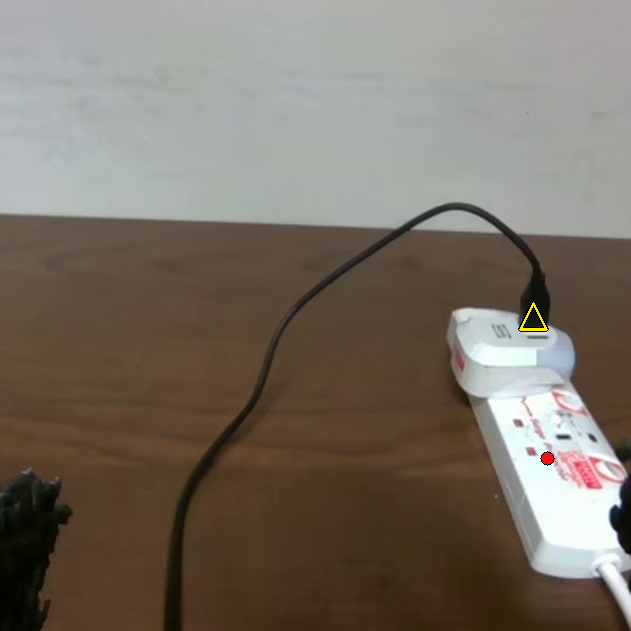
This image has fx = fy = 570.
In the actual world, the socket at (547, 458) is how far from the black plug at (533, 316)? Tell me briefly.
Around 87 mm.

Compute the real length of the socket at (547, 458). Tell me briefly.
157 mm, roughly.

